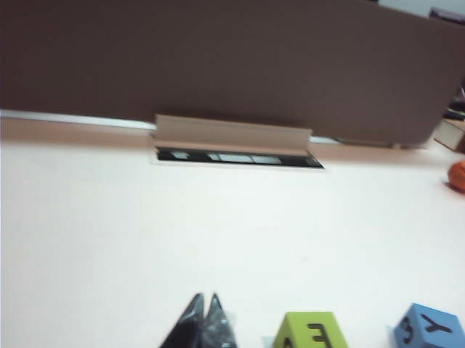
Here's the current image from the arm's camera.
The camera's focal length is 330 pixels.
Q: If this photo were flipped left-to-right, would the green block @ (x=304, y=329) appear to the left or right of the blue block @ (x=425, y=328)? Format: JSON
A: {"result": "right"}
Q: Suppose the green block @ (x=304, y=329) stays put and the blue block @ (x=425, y=328) is blown toward it. Would the blue block @ (x=425, y=328) drift to the right in the photo? Format: JSON
A: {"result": "no"}
